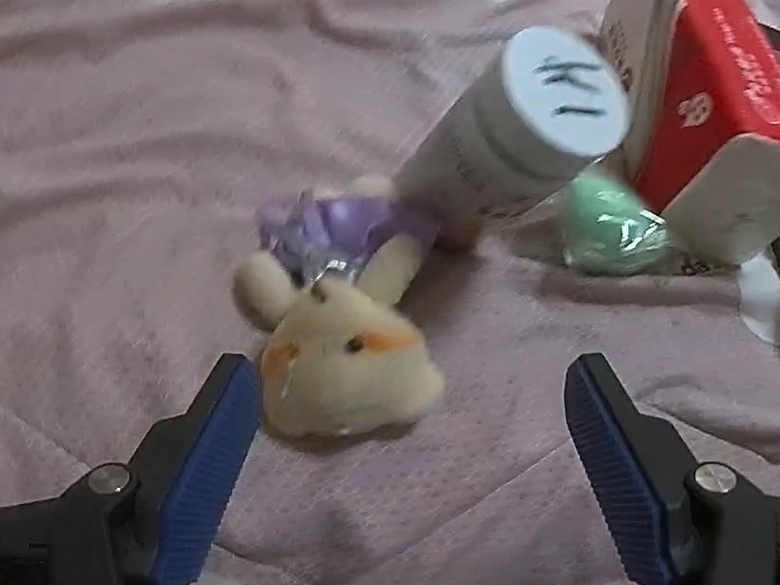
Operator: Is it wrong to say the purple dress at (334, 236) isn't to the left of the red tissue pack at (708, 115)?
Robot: Yes
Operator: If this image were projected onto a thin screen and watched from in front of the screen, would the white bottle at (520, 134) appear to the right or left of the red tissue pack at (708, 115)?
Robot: Left
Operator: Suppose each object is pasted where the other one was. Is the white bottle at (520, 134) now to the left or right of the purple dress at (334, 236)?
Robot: Left
